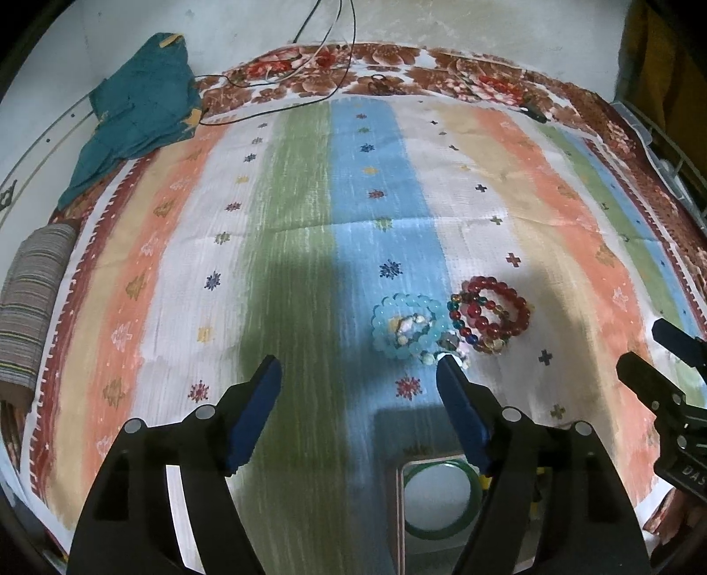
Q1. Tell me how far it is between the spot at pixel (148, 141) and the spot at pixel (509, 104).
(A) 158.8 centimeters
(B) 455.0 centimeters
(C) 93.8 centimeters
(D) 268.8 centimeters
A1. C

Q2. Camera-to-spot at pixel (509, 104) range?
(A) 271.1 centimeters
(B) 90.6 centimeters
(C) 156.7 centimeters
(D) 52.4 centimeters
A2. D

Q3. What depth does the camera see the spot at pixel (272, 224) at?
(A) 43.4 centimeters
(B) 30.2 centimeters
(C) 21.0 centimeters
(D) 14.6 centimeters
A3. B

Q4. Camera-to-spot at pixel (148, 141) range?
(A) 43.4 centimeters
(B) 27.7 centimeters
(C) 17.7 centimeters
A4. A

Q5. Let me know the depth of the spot at pixel (346, 504).
(A) 5.8 centimeters
(B) 15.9 centimeters
(C) 9.6 centimeters
(D) 26.4 centimeters
A5. B

Q6. How far is the spot at pixel (407, 345) from me, looking through this camera?
(A) 13.0 centimeters
(B) 23.2 centimeters
A6. B

